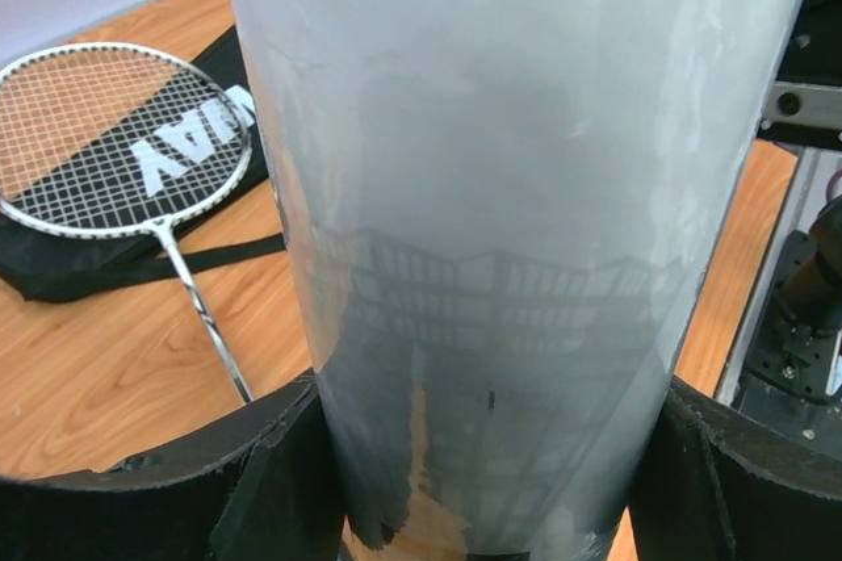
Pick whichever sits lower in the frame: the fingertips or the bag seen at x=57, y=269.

The fingertips

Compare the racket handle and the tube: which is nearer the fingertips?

The tube

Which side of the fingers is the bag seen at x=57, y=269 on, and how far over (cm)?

Left by 31.3 cm

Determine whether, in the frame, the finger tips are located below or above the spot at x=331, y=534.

Above

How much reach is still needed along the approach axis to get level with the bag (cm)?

18.2 cm

